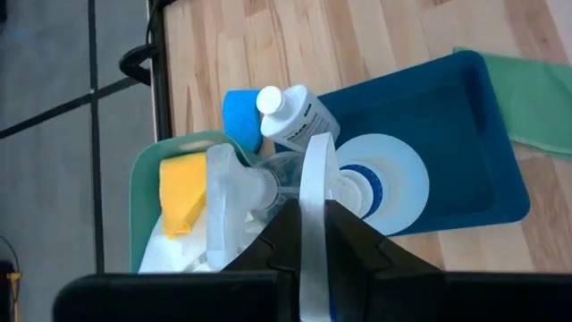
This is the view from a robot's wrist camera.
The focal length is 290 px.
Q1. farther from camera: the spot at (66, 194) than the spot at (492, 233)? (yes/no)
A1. yes

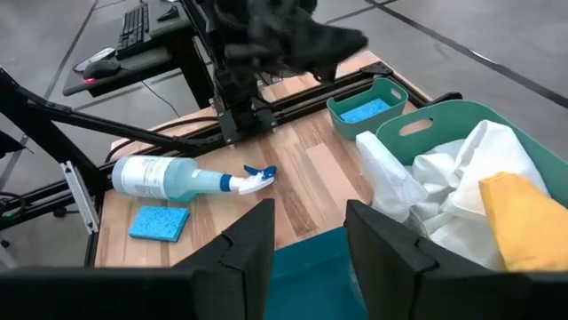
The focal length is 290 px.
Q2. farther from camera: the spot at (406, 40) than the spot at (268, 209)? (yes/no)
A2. yes

